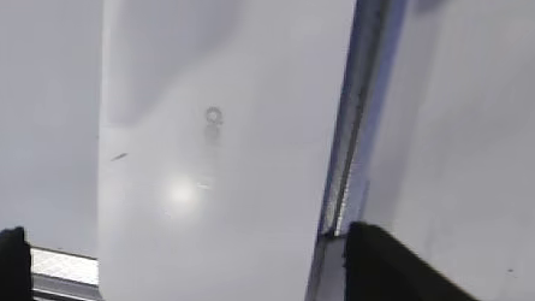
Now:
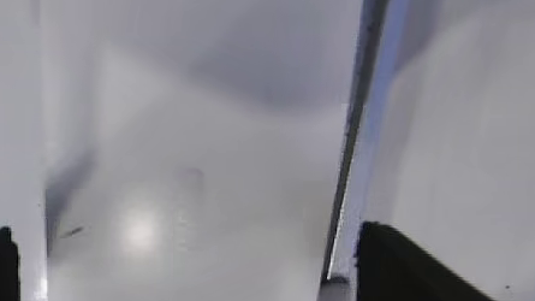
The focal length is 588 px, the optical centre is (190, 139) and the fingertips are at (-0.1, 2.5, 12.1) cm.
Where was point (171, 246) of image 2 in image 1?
[195, 181]
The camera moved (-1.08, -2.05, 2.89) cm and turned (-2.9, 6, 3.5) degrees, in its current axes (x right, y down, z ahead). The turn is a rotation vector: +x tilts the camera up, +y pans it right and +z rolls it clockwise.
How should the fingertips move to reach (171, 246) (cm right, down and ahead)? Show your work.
In image 1: (195, 181)
Lens distortion: small
Without the rotation = (195, 181) rotated by (2.9, -6, -3.5) degrees = (135, 153)
Disparity in y = 153 - 246 = -93 px
Pixels from centre = 153 - 139 = 14 px
Depth = (focal length * move down - pixels from centre * move ahead) / disparity = (588 * (-2.05) - 14 * 2.89) / (-93) = (-1205.4 - 40.46) / (-93) = -1245.86 / (-93) = 13.4 cm
Right of the camera = (x - centre x) * depth / focal length = (171 - 190) * 13.4 / 588 = -0.4 cm
Down from the camera = (y - centre y) * depth / focal length = (246 - 139) * 13.4 / 588 = 2.4 cm
Offset = (right, down, depth) - fingertips = (-0.4, 2.4, 13.4) - (-0.1, 2.5, 12.1) = (-0.3, -0.1, 1.3) cm
Between the fingers? maybe
